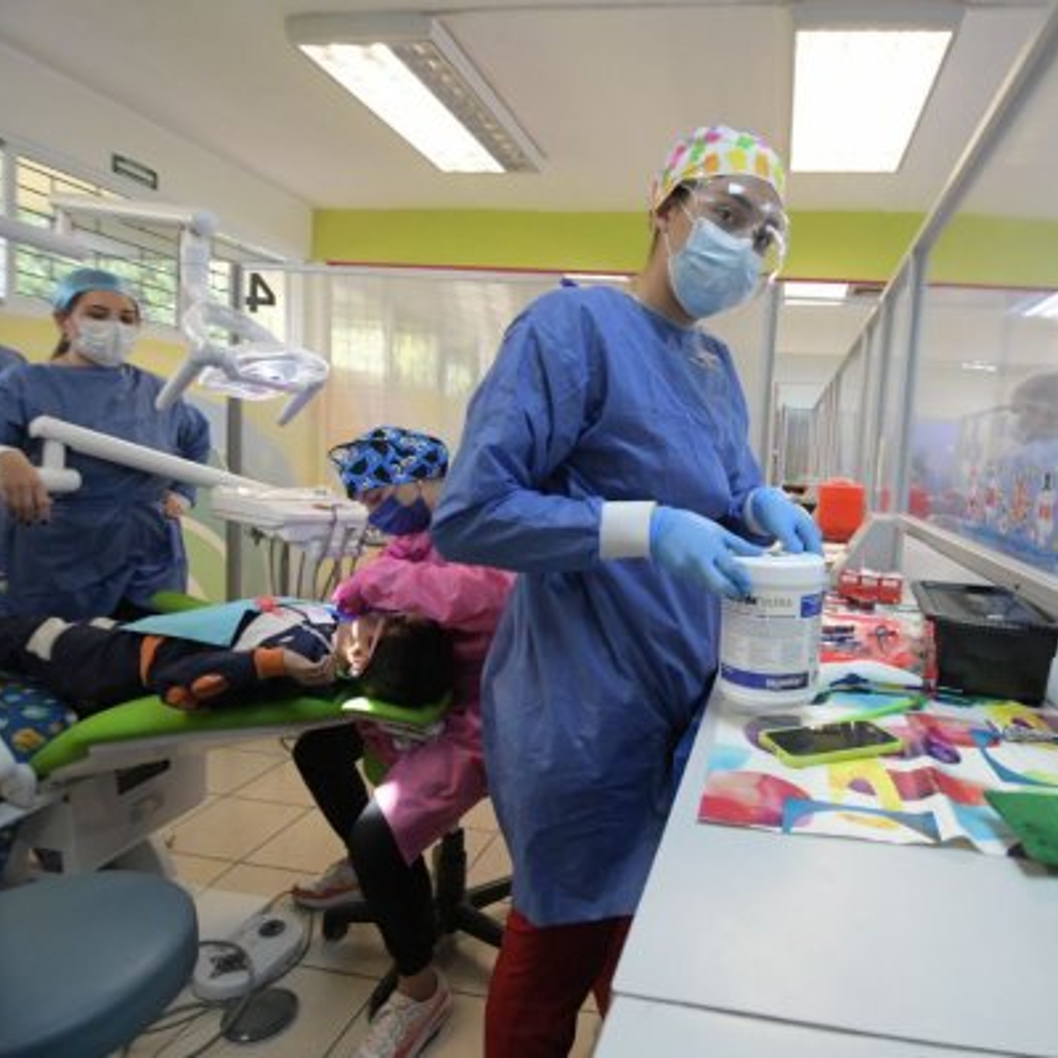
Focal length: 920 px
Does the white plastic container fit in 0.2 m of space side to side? Yes
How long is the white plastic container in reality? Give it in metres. About 0.176 m
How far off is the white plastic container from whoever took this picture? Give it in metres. About 1.008 m
